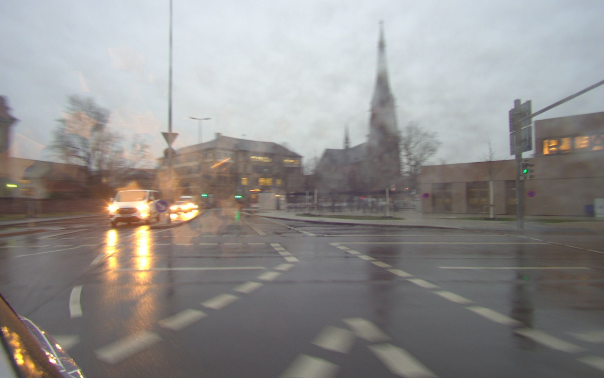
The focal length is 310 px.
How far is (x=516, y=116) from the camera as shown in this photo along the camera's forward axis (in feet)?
50.7

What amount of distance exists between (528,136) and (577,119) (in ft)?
43.8

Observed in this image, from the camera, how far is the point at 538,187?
25140 millimetres

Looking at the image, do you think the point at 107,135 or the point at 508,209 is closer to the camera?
the point at 508,209

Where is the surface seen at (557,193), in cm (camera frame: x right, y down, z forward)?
(2019, 43, 2438)

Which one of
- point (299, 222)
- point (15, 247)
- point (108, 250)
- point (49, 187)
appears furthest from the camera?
point (49, 187)

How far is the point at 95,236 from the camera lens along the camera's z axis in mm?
11529

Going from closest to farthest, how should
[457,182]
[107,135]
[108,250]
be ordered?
[108,250] → [457,182] → [107,135]

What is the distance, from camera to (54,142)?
62227mm

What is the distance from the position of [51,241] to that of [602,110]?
33391mm

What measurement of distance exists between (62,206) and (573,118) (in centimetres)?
6328

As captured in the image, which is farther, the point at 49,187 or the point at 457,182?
the point at 49,187

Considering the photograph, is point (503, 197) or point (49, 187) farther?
point (49, 187)

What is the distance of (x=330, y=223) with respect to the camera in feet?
60.0

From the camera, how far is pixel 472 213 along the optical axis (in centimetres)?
2841

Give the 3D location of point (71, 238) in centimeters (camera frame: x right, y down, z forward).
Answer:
(-791, 171, 1101)

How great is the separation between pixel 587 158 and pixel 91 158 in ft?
240

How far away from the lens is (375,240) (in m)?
10.2

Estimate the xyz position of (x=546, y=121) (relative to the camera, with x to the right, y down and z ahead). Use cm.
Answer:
(1978, -512, 2487)

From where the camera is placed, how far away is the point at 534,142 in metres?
15.0

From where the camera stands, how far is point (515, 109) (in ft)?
53.6

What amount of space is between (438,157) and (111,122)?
62696 millimetres

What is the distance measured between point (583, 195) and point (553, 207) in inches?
78.0
